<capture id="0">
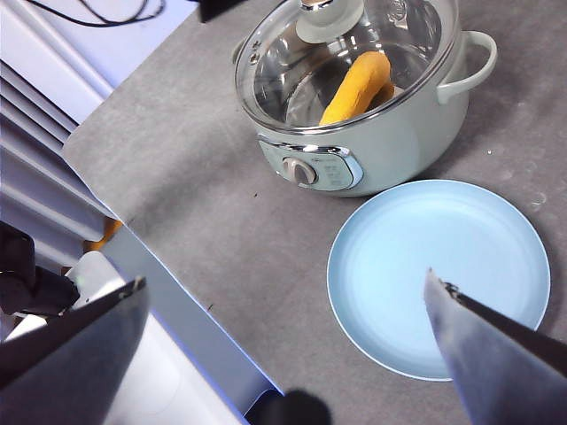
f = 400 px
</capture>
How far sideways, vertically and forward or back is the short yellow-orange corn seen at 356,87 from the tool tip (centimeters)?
7.6 centimetres right / 4.0 centimetres up / 35.9 centimetres forward
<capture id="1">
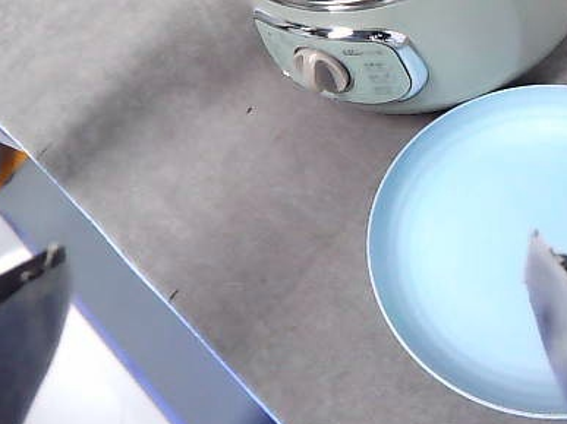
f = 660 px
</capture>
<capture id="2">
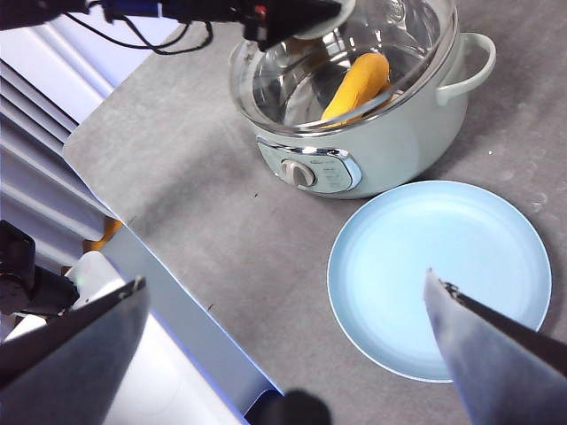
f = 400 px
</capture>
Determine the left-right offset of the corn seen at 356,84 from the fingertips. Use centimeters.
7.6 centimetres right
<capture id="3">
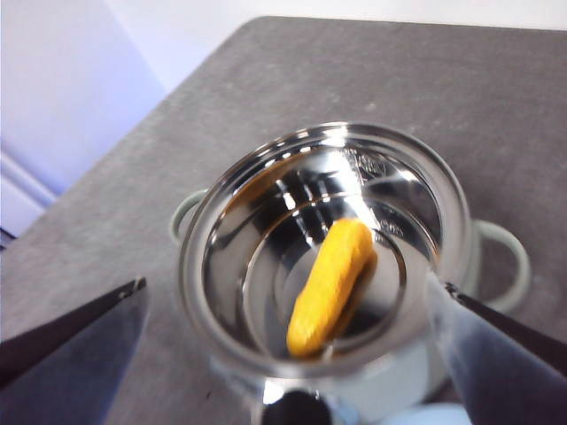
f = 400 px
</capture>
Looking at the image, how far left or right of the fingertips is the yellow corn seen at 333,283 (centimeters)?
3.8 centimetres right
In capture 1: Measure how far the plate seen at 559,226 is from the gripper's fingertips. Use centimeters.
approximately 30.7 centimetres
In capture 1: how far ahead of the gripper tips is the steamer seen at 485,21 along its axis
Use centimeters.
approximately 26.8 centimetres
